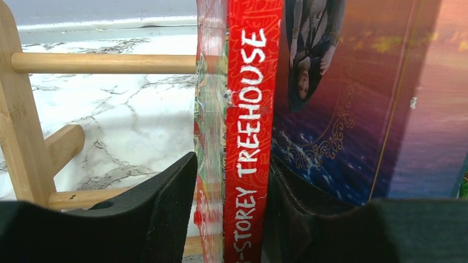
Operator: The wooden post seen at [12, 104] — how far ahead of the fingertips along the approach axis in cm?
Robot: 4.4 cm
Operator: Check whether the wooden post seen at [12, 104] lies right of the TCP. Return a boolean.
Robot: false
Operator: from the fingertips, is the red book seen at [239, 5] under 20 cm away
Return a boolean.
Robot: true
